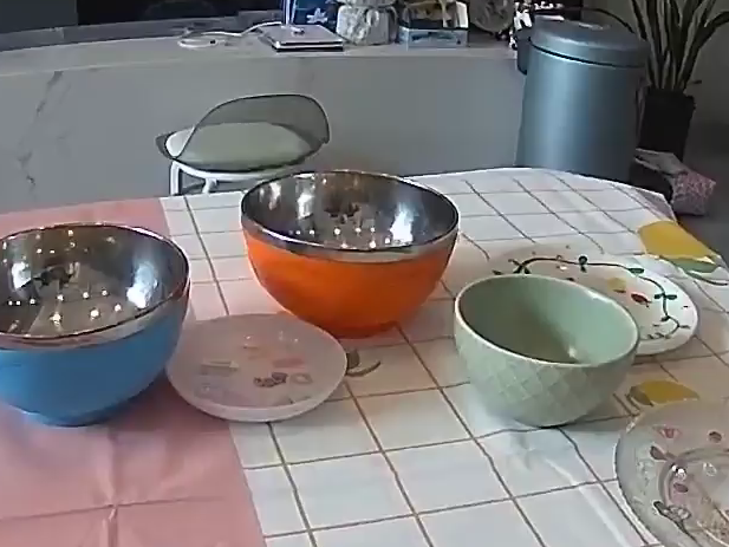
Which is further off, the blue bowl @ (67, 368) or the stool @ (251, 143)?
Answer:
the stool
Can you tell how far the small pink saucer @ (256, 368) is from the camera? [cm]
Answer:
approximately 47.2 centimeters
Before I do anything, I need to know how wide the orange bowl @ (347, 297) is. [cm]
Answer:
approximately 11.1 centimeters
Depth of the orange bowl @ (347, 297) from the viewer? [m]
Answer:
approximately 0.463 meters
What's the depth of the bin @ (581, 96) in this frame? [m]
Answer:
approximately 1.504 meters
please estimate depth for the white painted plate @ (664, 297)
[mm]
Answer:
approximately 539 millimeters
